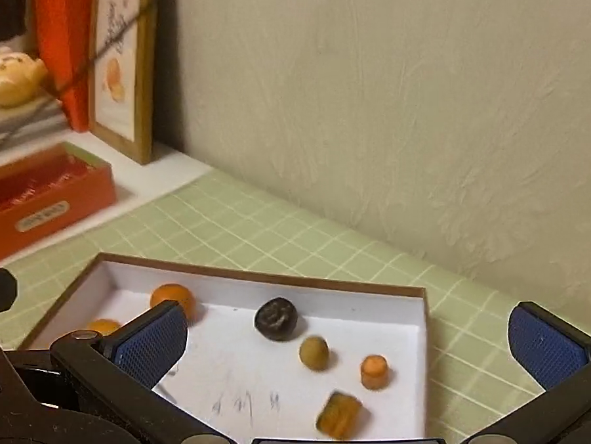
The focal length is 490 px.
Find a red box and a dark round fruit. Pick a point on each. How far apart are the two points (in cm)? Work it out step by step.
Red box: at (1, 215), depth ≈ 49.8 cm
Dark round fruit: at (278, 318), depth ≈ 41.7 cm
Offset across the image ≈ 36.9 cm
Depth offset = 49.8 - 41.7 = 8.1 cm
Distance = sqrt(offset across the image^2 + depth offset^2) = sqrt(36.9^2 + 8.1^2) = 37.8 cm
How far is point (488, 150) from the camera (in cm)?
46.9
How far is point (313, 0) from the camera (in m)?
0.546
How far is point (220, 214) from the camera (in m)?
0.616
